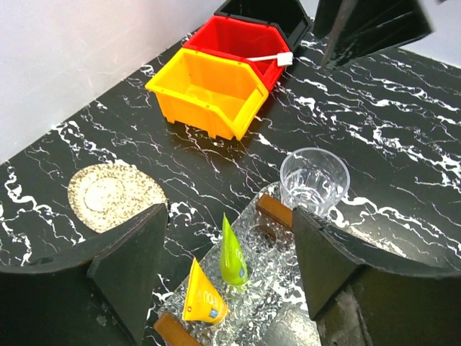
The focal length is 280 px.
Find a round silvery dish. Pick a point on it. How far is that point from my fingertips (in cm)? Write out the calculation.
Where the fingertips would meet: at (227, 212), depth ~ 14.9 cm
Round silvery dish: at (112, 195), depth ~ 44.8 cm
Forward = object depth - fingertip depth = 44.8 - 14.9 = 29.9 cm
Right of the fingertips ~ -19.0 cm
Down from the fingertips ~ 1.3 cm
Distance = sqrt(forward**2 + right**2 + down**2) = sqrt(29.9**2 + (-19.0)**2 + 1.3**2) = 35.4 cm
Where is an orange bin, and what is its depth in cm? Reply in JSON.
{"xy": [209, 89], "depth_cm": 56.7}
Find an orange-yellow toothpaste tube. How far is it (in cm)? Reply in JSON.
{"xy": [202, 295], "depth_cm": 24.0}
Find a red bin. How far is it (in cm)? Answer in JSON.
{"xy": [241, 40], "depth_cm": 58.5}
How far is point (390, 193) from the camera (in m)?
0.424
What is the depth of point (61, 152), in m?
0.511
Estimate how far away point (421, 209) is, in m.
0.407
